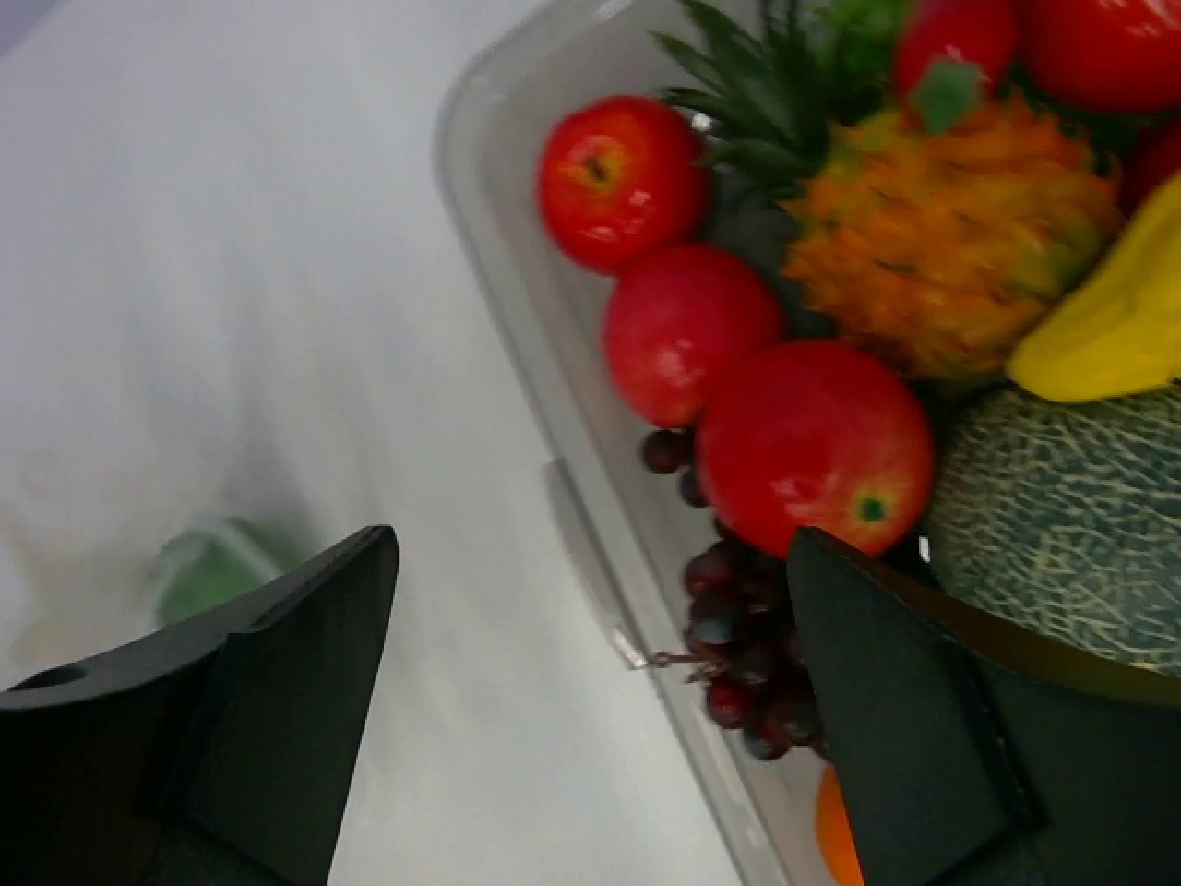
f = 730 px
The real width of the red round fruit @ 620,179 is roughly 7cm.
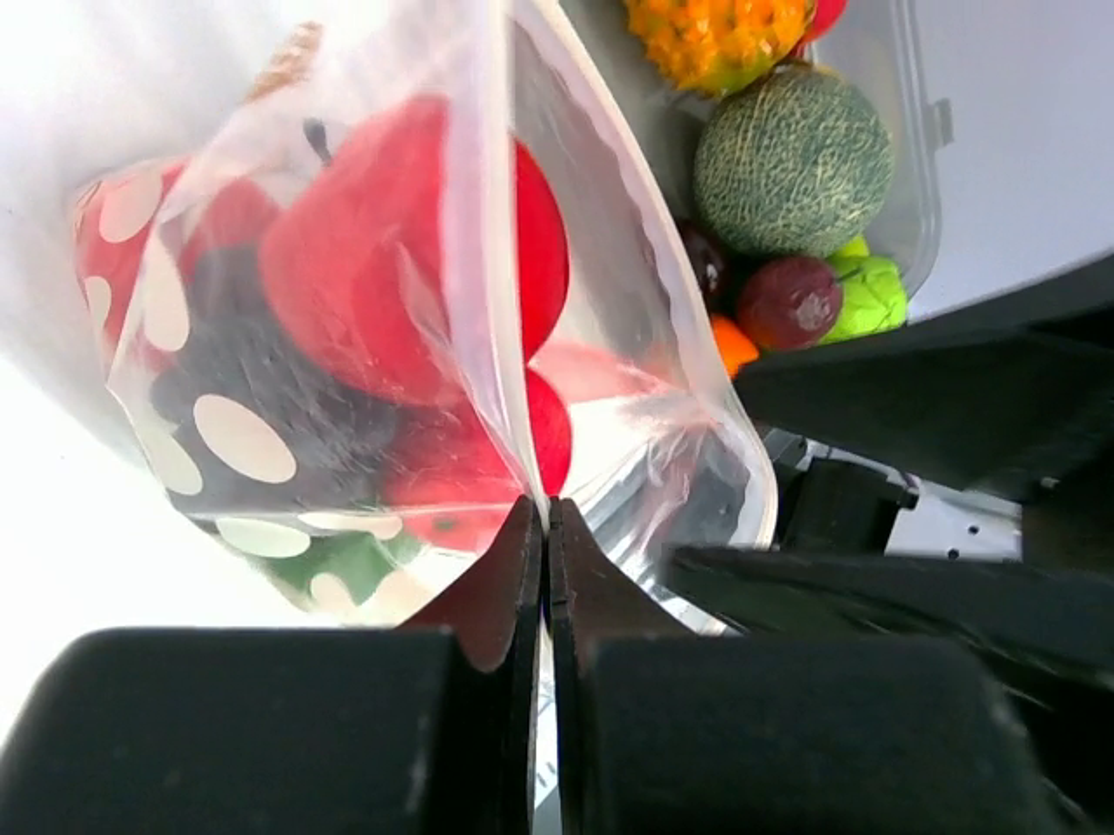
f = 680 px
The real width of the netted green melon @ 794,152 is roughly 12cm.
